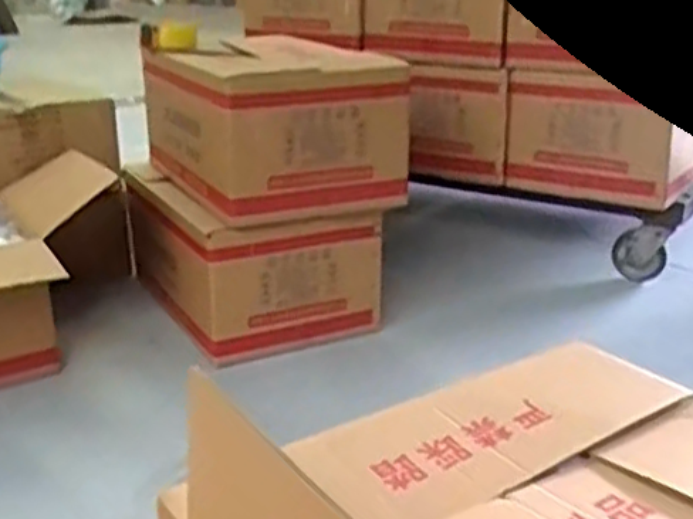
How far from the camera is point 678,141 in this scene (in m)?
2.139

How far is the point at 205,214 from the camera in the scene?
1716mm

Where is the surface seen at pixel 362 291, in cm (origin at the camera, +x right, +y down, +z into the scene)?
(3.2, 6.3, 176.4)

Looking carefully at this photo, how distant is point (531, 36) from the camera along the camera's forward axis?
208.5cm

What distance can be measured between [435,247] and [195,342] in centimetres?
78.6

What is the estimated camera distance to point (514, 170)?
212.5 cm

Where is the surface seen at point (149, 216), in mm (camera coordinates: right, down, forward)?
(-405, -89, 1838)

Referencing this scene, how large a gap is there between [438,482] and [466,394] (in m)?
0.169

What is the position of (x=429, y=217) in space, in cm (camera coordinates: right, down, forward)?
(20.1, -10.2, 218.0)

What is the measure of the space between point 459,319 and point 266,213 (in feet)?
2.502

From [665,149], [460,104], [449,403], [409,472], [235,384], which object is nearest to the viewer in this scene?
[409,472]

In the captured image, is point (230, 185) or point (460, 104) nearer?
point (230, 185)

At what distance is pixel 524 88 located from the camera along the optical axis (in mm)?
2124

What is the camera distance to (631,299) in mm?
2042

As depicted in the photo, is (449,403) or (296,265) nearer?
(449,403)

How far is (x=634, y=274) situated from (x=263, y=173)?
3.112 ft

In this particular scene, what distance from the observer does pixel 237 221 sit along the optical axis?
1.569 m

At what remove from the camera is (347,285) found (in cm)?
174.7

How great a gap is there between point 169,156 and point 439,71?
69.2cm

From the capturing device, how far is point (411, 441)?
3.341ft

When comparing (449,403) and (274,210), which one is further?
(274,210)

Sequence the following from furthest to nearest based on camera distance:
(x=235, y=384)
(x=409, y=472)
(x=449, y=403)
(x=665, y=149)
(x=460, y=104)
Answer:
1. (x=460, y=104)
2. (x=665, y=149)
3. (x=235, y=384)
4. (x=449, y=403)
5. (x=409, y=472)

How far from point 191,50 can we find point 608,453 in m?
1.251
